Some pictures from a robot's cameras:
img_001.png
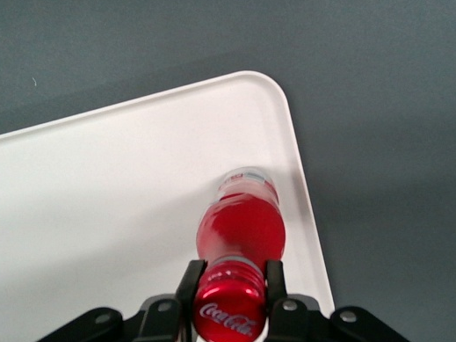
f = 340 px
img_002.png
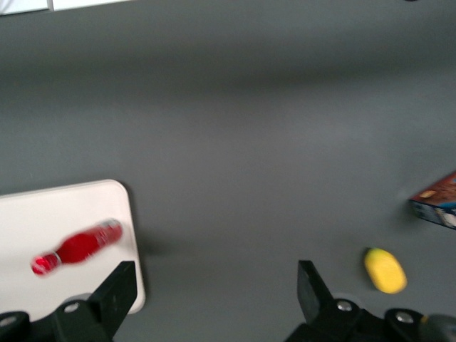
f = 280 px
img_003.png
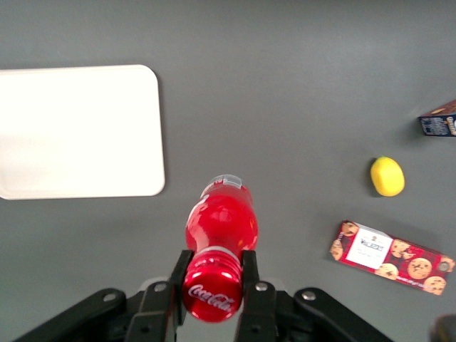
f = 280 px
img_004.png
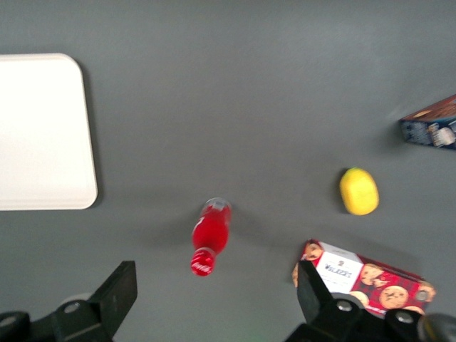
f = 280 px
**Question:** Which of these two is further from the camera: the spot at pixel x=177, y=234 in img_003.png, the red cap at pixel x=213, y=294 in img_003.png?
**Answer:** The spot at pixel x=177, y=234 in img_003.png.

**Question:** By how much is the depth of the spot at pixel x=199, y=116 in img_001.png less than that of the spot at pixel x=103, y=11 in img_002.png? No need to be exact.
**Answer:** 0.24 m.

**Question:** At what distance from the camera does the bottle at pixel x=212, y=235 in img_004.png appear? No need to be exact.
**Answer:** ~0.37 m.

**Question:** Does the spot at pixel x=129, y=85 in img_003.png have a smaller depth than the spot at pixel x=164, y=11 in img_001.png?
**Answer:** No.

